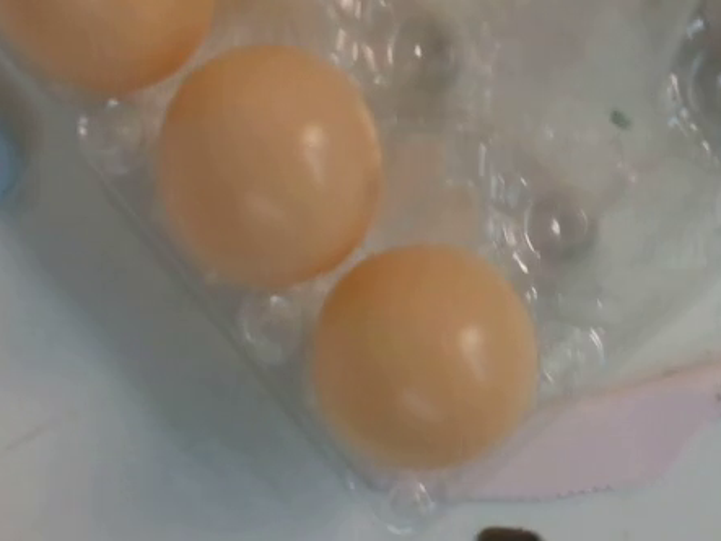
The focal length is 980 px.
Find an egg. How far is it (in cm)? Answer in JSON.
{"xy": [425, 360], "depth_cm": 16.3}
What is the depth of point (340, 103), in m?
0.164
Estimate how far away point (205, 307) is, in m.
0.213
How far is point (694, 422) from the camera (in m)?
0.219
